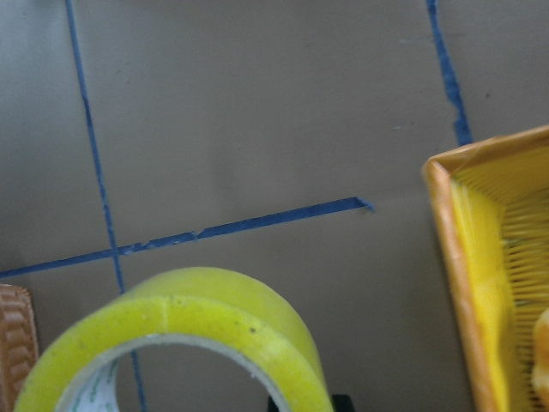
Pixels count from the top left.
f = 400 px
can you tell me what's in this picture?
a roll of yellow tape is in front of a grey surface marked with blue lines, with part of a yellow basket on the right and a brown textured item at the left edge.

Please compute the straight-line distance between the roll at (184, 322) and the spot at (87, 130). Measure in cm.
roughly 45.6 cm

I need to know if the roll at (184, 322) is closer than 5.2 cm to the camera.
no

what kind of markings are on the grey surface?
it has thin blue lines across it, and two of them cross on the left side.

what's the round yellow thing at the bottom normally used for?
sticking or sealing things

